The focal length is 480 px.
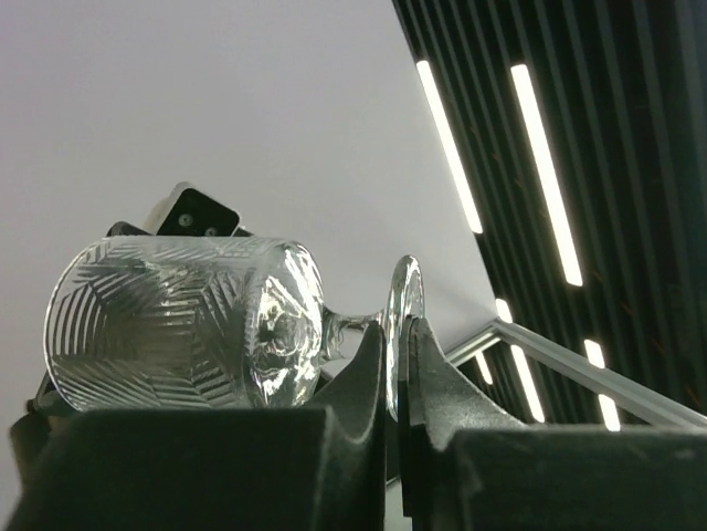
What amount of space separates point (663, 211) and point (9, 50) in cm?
208.8

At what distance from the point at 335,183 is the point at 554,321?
8.001ft

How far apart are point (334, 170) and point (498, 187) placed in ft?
7.048

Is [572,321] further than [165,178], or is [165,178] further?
[572,321]

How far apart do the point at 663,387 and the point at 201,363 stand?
270.5cm

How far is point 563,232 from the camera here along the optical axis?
2.353 metres

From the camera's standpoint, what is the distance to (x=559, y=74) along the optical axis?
1.944 m

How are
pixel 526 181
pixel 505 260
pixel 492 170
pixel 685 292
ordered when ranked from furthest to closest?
pixel 505 260 → pixel 492 170 → pixel 526 181 → pixel 685 292

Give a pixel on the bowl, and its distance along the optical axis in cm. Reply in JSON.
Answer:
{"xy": [180, 323], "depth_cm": 14.2}

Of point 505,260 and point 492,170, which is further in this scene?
point 505,260

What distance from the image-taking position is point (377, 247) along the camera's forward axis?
0.849 m

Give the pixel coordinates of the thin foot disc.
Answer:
(404, 299)

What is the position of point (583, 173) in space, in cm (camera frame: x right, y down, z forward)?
(105.6, -42.3, 208.7)

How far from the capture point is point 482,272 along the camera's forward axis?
3.018 ft

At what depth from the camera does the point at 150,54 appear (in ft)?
2.281

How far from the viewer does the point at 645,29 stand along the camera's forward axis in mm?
1504

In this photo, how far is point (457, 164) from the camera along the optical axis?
9.949 ft

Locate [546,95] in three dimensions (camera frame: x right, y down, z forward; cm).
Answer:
(87.6, -77.1, 208.4)

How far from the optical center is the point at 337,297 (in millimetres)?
849
